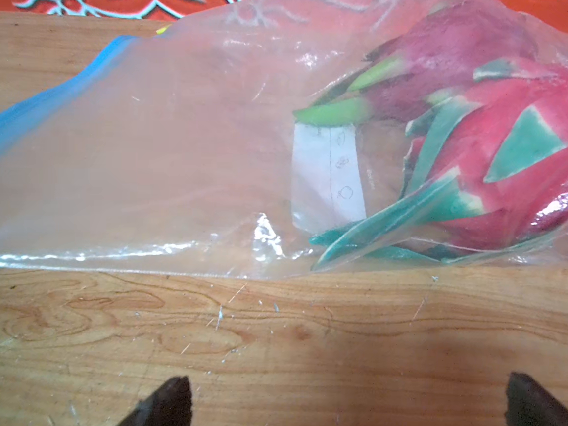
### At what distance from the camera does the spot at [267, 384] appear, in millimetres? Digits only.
169

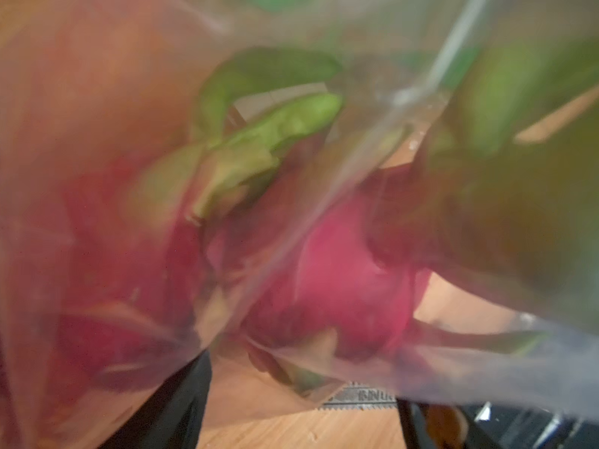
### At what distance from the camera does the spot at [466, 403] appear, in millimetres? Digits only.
197

